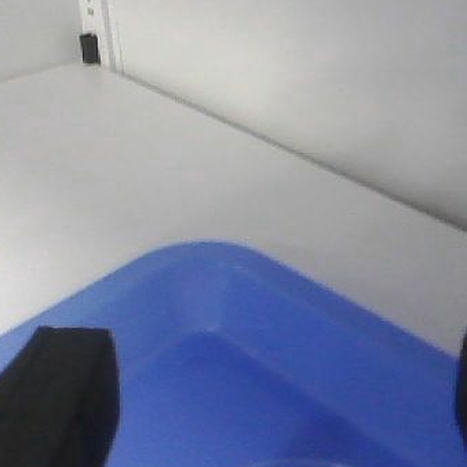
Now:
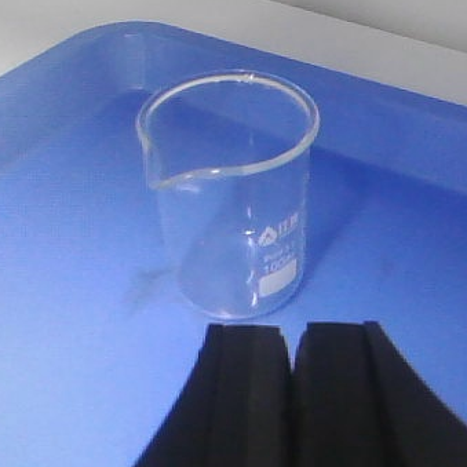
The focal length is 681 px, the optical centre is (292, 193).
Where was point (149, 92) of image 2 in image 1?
[224, 333]
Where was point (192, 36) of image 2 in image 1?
[287, 271]
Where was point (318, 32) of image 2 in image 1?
[452, 253]
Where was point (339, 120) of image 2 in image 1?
out of view
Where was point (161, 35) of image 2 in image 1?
[249, 266]
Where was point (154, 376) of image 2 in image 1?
out of view
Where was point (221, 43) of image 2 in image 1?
[323, 286]
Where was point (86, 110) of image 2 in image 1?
[135, 365]
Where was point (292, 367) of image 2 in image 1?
on the gripper
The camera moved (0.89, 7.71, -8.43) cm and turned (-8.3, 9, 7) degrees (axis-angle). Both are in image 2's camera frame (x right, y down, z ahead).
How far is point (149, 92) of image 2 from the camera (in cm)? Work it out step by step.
Same point in image 1: (224, 333)
Lens distortion: small
With the camera's turn undone = (224, 333) rotated by (8.3, -9, -7) degrees = (128, 249)
Shift in y = 249 - 92 = 157 px
Pixels from centre = 249 - 193 = 56 px
Depth = (focal length · move down - pixels from centre · move ahead) / shift = (681 · 7.71 - 56 · (-8.43)) / 157 = (5250.51 - (-472.08)) / 157 = 5722.59 / 157 = 36.4 cm
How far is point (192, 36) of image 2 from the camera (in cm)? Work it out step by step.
Same point in image 1: (287, 271)
Lens distortion: small
With the camera's turn undone = (287, 271) rotated by (8.3, -9, -7) degrees = (183, 179)
Shift in y = 179 - 36 = 143 px
Pixels from centre = 179 - 193 = -14 px
Depth = (focal length · move down - pixels from centre · move ahead) / shift = (681 · 7.71 - (-14) · (-8.43)) / 143 = (5250.51 - 118.02) / 143 = 5132.49 / 143 = 35.9 cm
